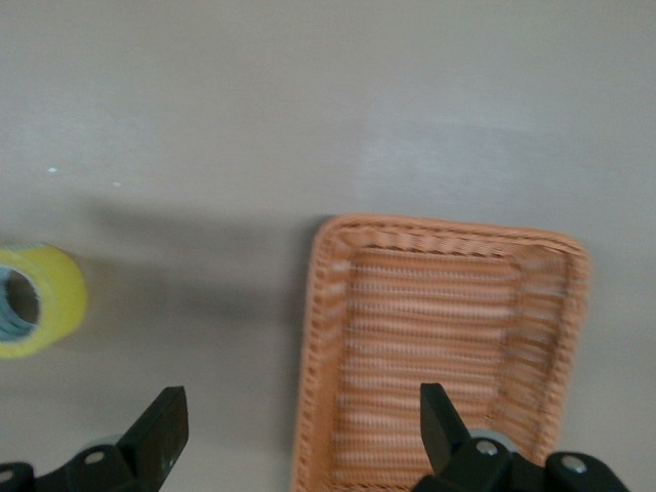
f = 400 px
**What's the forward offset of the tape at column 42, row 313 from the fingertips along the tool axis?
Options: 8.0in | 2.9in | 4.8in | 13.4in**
8.0in

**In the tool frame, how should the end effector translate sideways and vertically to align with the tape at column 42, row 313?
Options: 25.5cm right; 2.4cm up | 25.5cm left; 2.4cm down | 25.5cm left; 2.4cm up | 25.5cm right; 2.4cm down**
25.5cm left; 2.4cm down

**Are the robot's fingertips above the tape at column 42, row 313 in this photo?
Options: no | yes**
no

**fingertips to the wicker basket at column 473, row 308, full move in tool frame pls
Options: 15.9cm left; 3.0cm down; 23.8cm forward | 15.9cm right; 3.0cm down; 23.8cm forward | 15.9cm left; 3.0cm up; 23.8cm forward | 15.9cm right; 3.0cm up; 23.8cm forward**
15.9cm right; 3.0cm down; 23.8cm forward

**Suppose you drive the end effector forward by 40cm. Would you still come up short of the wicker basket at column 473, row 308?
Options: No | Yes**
No

